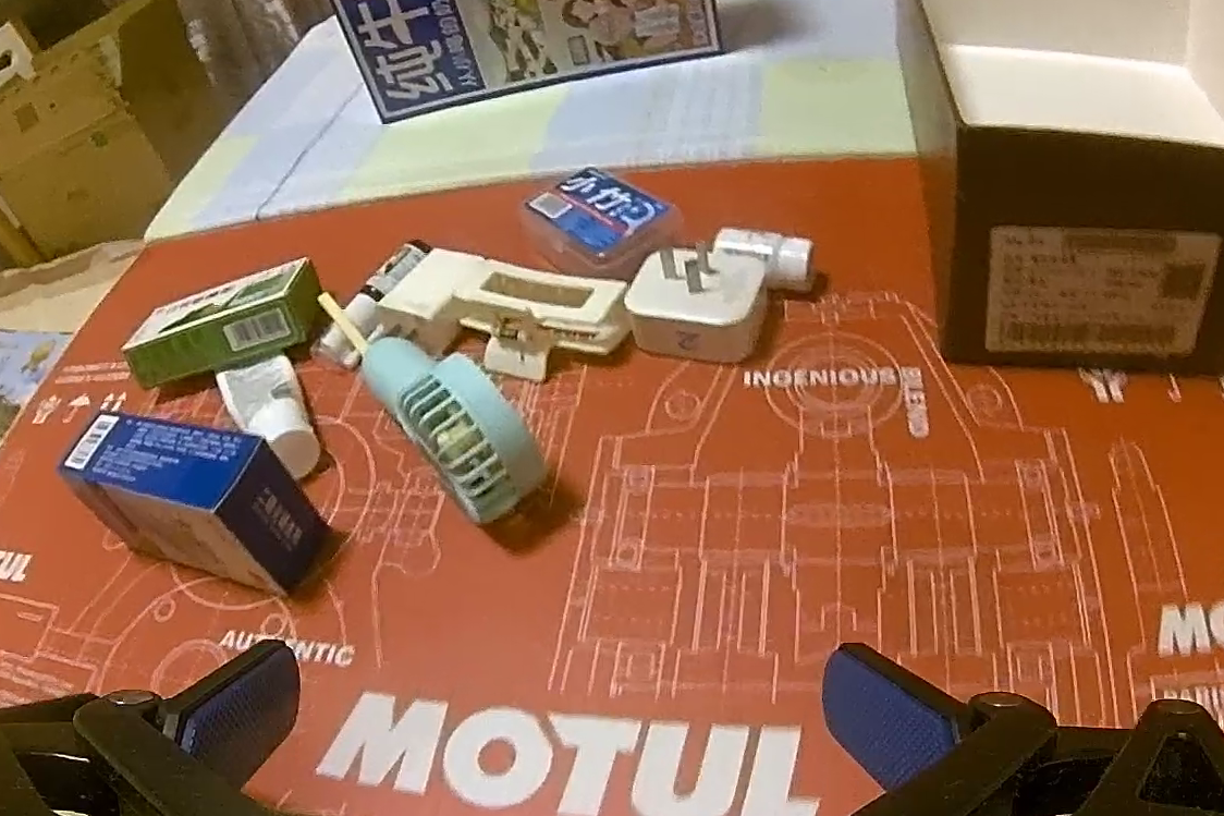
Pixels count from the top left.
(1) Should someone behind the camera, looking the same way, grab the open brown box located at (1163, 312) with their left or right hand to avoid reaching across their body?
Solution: right
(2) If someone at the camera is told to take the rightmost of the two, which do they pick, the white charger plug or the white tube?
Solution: the white charger plug
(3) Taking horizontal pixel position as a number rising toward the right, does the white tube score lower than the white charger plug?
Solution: yes
